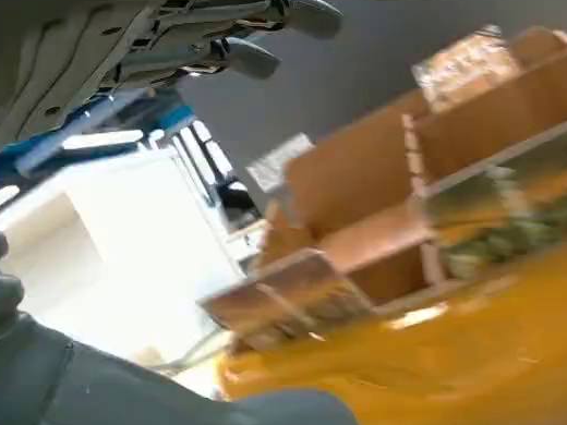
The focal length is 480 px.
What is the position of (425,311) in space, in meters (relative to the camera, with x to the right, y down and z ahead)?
(0.044, 0.030, 0.142)

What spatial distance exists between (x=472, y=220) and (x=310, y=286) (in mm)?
53

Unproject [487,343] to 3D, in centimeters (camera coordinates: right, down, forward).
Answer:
(6.2, 4.0, 13.9)

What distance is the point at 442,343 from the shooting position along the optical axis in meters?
0.14

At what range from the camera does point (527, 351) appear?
0.14 m

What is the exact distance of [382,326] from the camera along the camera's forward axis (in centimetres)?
14.7

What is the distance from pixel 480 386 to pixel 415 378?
0.02 m

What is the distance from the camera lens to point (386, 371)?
0.15 meters

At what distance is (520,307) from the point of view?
13.4 centimetres

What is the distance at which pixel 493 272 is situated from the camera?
0.14 meters

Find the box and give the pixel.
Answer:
(561, 291)

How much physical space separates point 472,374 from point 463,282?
0.03m

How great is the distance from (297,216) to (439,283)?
5.78 inches

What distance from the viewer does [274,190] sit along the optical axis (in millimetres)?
377

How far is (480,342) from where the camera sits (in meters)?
0.14
